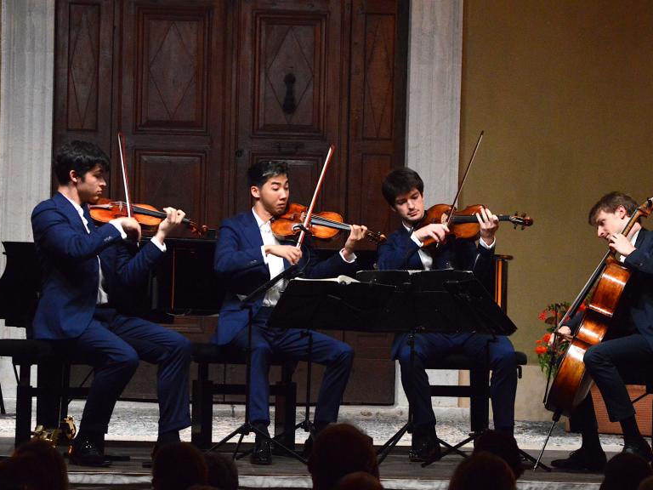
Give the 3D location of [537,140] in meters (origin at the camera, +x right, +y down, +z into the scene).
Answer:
(1.36, -0.67, 14.66)

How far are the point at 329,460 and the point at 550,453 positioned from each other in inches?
207

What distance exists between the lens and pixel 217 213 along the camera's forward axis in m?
14.7

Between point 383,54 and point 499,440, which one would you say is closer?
point 499,440

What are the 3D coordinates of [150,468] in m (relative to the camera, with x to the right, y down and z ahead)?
(-0.75, 0.94, 9.59)

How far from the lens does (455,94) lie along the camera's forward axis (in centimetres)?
1449

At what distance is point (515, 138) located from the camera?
14.6m

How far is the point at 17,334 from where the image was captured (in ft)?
46.5

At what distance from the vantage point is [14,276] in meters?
10.3

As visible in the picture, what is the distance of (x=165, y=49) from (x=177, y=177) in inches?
32.7

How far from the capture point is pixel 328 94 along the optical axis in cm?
1477

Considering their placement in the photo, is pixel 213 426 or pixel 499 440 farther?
pixel 213 426

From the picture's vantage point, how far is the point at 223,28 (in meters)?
14.7

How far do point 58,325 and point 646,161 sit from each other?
5.92 meters

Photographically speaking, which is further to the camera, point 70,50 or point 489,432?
point 70,50

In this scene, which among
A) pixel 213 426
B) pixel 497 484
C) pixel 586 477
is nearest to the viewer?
pixel 497 484

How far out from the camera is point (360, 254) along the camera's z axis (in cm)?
1097

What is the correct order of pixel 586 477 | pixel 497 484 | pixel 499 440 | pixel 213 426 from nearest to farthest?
1. pixel 497 484
2. pixel 499 440
3. pixel 586 477
4. pixel 213 426

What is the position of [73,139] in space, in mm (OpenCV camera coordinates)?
(-1627, -681, 14602)

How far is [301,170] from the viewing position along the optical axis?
14.8 m

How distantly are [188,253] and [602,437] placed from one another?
3.99 m

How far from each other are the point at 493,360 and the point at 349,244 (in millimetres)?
852

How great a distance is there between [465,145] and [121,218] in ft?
16.1
